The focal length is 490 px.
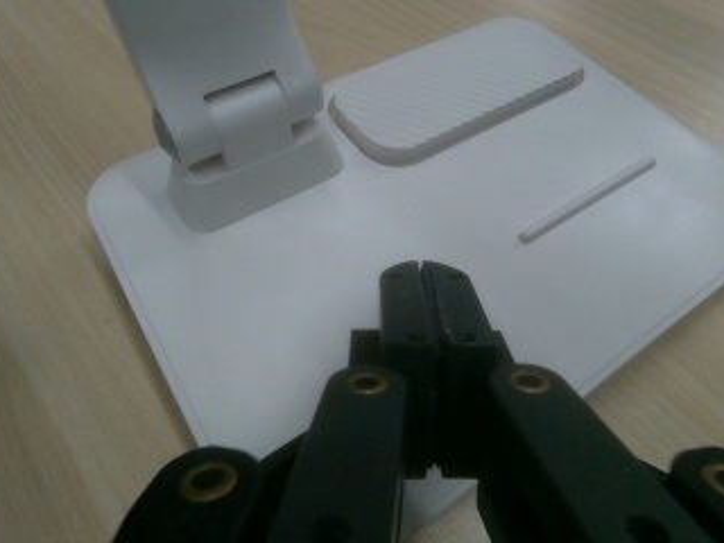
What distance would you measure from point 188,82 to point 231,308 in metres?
0.049

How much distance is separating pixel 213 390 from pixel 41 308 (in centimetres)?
7.1

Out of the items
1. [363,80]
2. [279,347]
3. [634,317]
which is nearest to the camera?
[279,347]

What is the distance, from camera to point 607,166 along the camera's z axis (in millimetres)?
144

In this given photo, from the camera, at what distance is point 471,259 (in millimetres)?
124

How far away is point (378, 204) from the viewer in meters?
0.134

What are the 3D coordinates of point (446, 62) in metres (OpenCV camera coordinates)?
(0.028, -0.070, 0.162)

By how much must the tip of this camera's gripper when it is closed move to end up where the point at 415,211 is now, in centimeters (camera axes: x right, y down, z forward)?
(0.3, -2.3, 2.2)

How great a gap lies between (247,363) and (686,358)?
4.39 inches

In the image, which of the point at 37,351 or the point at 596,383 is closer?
the point at 596,383

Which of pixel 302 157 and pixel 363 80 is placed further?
pixel 363 80

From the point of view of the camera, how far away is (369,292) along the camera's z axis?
0.104 meters

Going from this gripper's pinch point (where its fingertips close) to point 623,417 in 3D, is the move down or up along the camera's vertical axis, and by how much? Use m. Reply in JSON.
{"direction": "down", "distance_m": 0.029}

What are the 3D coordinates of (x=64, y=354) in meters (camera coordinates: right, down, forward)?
(-0.076, 0.021, 0.127)

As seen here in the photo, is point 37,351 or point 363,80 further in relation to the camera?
point 363,80

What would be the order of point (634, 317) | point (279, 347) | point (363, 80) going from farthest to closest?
point (363, 80), point (634, 317), point (279, 347)

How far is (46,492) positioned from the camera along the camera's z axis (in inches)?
4.29

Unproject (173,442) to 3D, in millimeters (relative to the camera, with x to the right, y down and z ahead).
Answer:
(-44, 40, 115)

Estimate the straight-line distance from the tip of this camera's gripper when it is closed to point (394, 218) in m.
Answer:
0.030

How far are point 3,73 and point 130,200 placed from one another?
112 mm

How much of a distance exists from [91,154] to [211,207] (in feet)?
0.239

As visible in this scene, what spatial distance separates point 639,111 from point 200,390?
0.156 meters

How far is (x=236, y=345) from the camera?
0.102 meters

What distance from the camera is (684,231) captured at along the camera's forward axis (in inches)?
5.20

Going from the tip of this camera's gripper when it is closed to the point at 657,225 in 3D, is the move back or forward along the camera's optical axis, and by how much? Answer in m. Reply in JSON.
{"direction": "forward", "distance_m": 0.021}

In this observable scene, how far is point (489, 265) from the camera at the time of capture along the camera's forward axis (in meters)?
0.124

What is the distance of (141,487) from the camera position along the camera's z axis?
11.0cm
